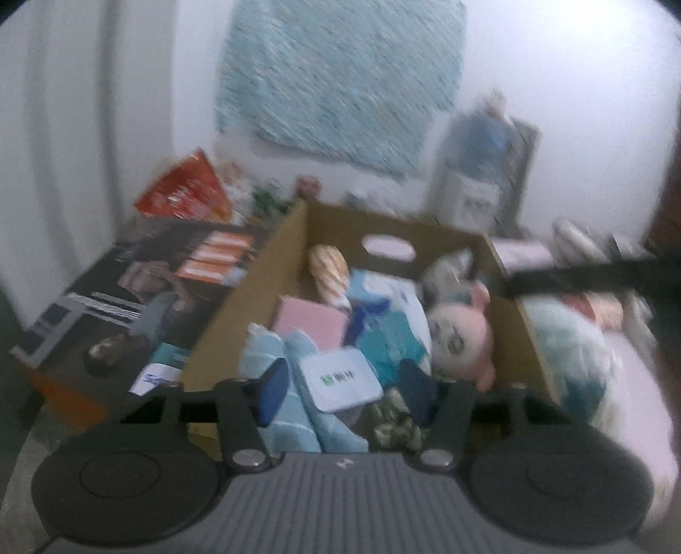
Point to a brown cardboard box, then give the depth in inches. (272, 252), 14 in
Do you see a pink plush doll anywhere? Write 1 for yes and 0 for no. 1
